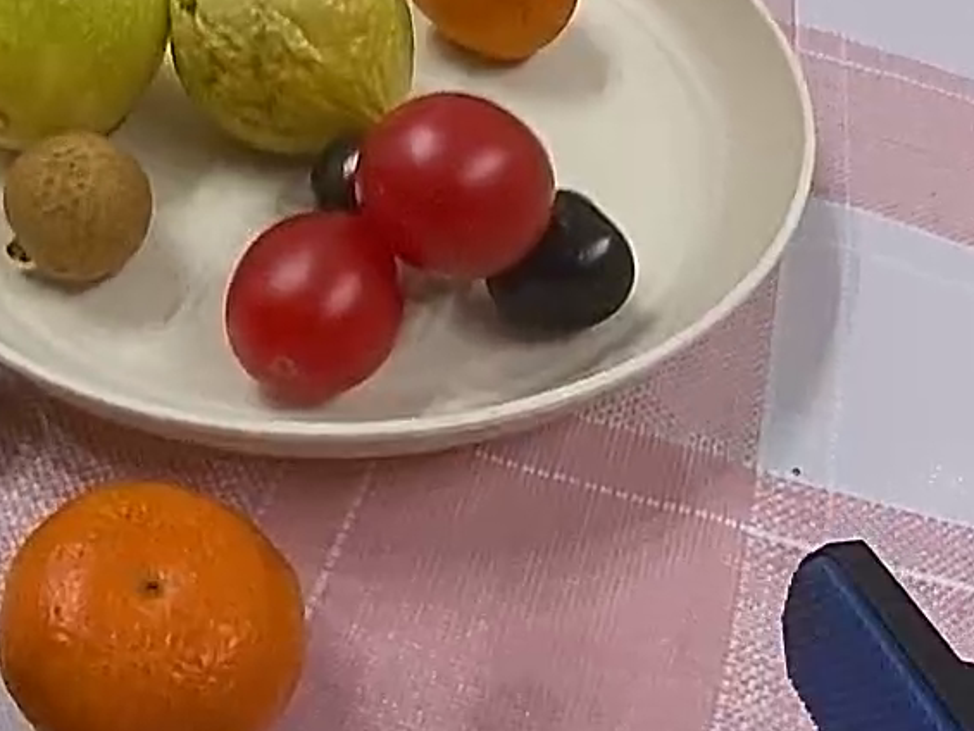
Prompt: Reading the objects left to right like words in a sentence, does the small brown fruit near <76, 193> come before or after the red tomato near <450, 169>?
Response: Before

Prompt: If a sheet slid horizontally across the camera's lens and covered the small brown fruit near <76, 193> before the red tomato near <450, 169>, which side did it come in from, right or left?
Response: Left

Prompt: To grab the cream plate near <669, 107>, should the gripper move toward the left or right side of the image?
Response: Right

